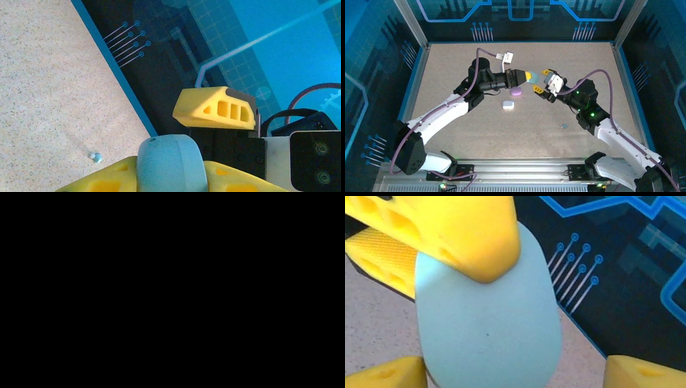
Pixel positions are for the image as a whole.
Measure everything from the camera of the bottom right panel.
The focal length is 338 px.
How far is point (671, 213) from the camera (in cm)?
56.1
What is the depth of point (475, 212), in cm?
8.5
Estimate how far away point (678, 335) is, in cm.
55.1
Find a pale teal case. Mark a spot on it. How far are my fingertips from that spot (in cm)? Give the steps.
Where the fingertips would meet: at (515, 373), depth ≈ 9.3 cm
Pale teal case: at (488, 330), depth ≈ 8.8 cm
Ahead = object depth - fingertip depth = 8.8 - 9.3 = -0.5 cm
Right of the fingertips ≈ -0.7 cm
Down from the fingertips ≈ -1.3 cm
Distance = √(ahead² + right² + down²) = √((-0.5)² + (-0.7)² + (-1.3)²) = 1.6 cm
